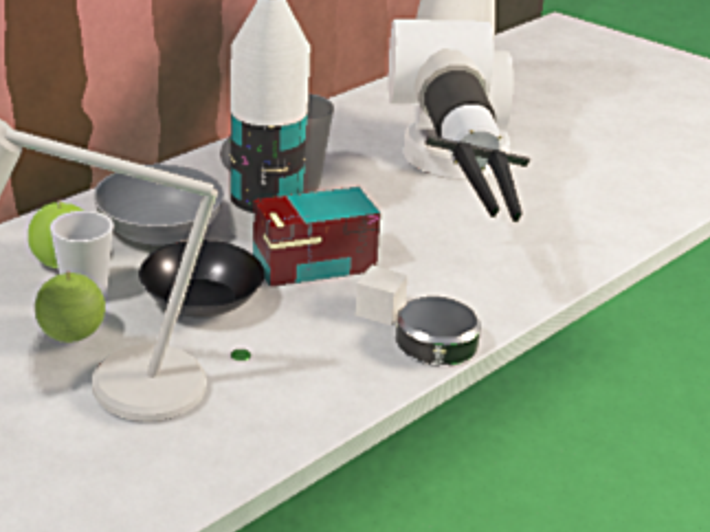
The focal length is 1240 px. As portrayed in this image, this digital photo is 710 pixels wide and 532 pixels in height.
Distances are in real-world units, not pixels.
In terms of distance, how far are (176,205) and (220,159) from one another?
0.12m

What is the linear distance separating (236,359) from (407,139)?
51.3cm

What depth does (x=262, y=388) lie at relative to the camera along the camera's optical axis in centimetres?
123.8

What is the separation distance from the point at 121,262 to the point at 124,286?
0.171 ft

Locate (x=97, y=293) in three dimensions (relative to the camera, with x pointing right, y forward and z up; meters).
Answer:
(-0.264, 1.261, -0.029)

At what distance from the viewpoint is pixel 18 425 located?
3.801 ft

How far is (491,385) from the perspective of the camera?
2505 mm

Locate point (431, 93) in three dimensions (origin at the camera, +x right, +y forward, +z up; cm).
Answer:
(8.7, 144.7, 19.9)

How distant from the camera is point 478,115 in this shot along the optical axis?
1.39 meters

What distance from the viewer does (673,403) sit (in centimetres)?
250.3

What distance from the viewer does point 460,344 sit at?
50.33 inches

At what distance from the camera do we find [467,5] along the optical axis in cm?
154.5

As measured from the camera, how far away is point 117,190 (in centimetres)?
150.4
